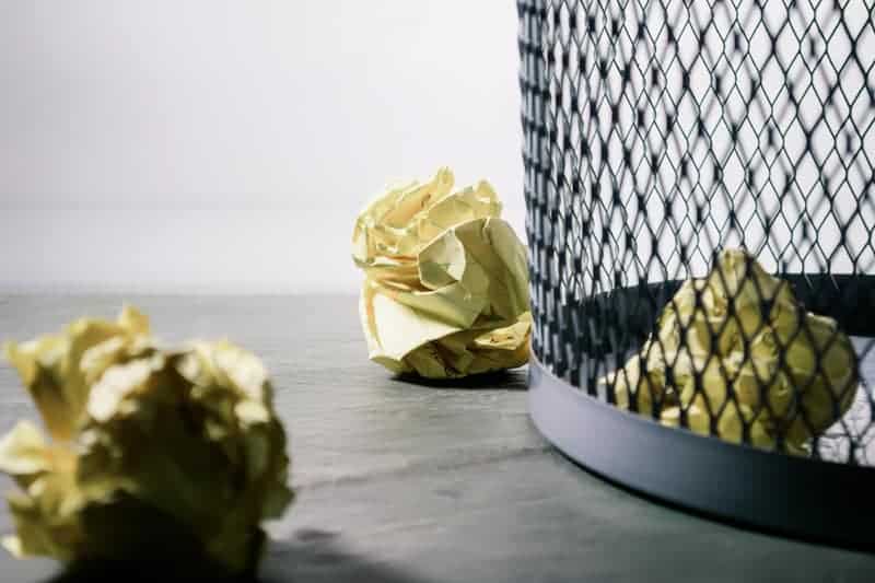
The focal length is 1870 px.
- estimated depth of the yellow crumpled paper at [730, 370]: 59.6cm
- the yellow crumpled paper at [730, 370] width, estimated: 8.0cm
